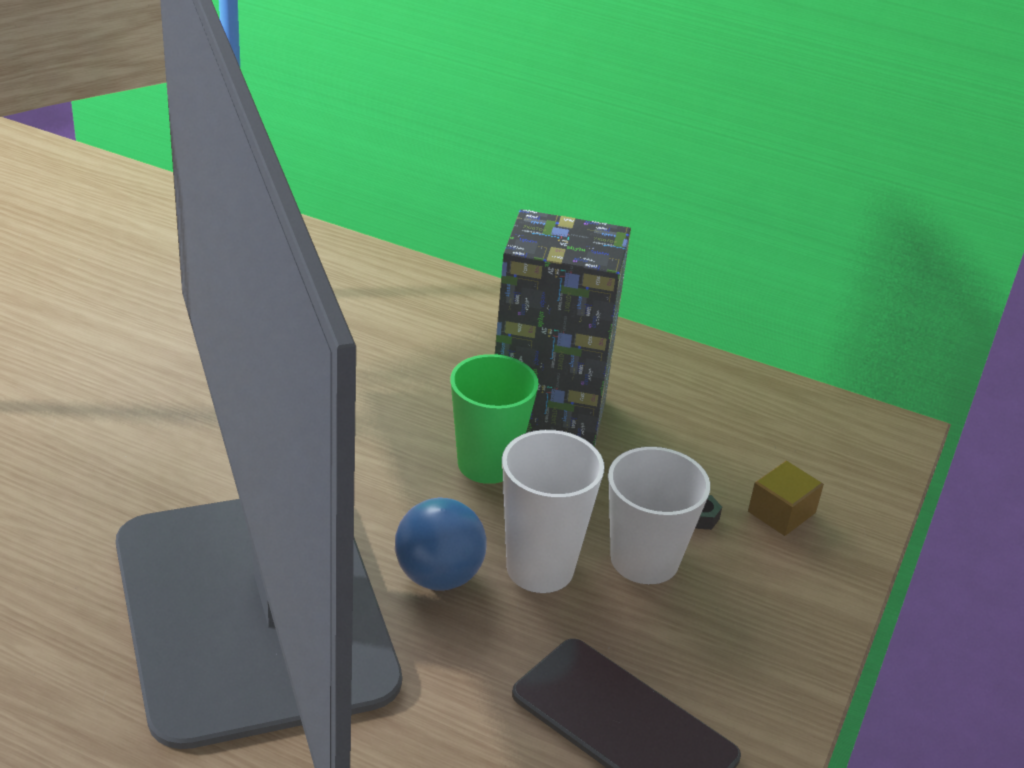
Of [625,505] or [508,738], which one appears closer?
[508,738]

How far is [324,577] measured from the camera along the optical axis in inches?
27.05

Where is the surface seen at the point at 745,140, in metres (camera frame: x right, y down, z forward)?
(0.230, -0.240, 1.436)

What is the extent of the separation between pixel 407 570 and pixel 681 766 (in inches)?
9.30

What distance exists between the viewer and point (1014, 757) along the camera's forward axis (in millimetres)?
1973

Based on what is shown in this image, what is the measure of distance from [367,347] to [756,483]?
372 millimetres

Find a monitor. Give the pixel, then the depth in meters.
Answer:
(273, 447), 0.790 meters

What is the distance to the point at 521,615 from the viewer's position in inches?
41.43

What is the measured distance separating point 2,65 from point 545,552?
53.6cm

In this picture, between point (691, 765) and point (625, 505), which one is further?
point (625, 505)

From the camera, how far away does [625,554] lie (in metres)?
1.074

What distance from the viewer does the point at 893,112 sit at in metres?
1.356

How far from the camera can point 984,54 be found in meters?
1.292

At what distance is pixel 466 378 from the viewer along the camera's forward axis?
3.784 ft

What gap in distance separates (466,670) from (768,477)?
29.6 cm

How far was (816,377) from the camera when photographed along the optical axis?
1550 millimetres

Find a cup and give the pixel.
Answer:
(488, 422)

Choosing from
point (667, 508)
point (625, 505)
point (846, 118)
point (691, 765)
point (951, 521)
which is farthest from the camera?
point (951, 521)

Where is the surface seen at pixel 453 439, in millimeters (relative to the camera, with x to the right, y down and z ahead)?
(-48, 46, 1203)
